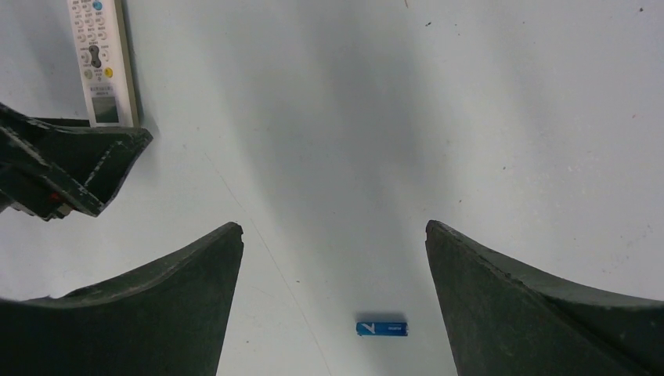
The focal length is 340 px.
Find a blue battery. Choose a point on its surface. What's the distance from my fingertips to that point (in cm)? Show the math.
Where the fingertips would meet: pixel (333, 228), depth ≈ 14.9 cm
Blue battery: pixel (382, 328), depth ≈ 27.8 cm
Ahead = object depth - fingertip depth = 27.8 - 14.9 = 12.9 cm
Right of the fingertips ≈ 4.0 cm
Down from the fingertips ≈ 9.8 cm
Distance = √(ahead² + right² + down²) = √(12.9² + 4.0² + 9.8²) = 16.7 cm
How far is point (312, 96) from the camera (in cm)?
25.7
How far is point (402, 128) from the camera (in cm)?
24.1
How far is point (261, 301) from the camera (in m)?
0.322
